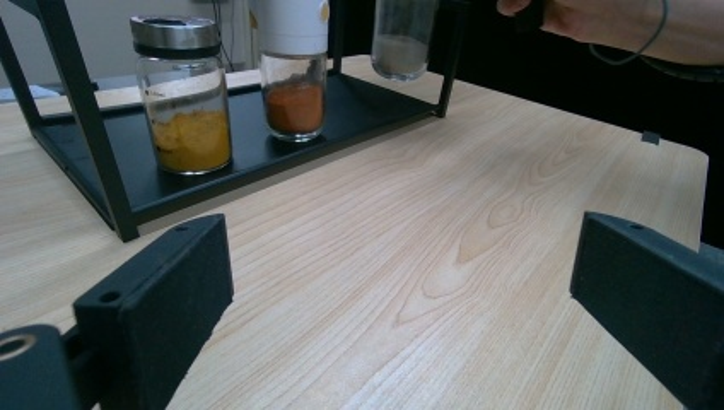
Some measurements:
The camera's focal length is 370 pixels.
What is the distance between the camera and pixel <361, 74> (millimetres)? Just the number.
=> 665
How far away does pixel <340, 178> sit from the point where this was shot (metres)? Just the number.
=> 0.326
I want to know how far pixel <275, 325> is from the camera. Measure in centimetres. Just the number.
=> 19.0
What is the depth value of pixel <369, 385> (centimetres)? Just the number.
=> 16.7
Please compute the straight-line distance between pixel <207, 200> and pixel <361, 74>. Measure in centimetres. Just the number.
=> 45.9
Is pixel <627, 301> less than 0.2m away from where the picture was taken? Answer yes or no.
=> yes
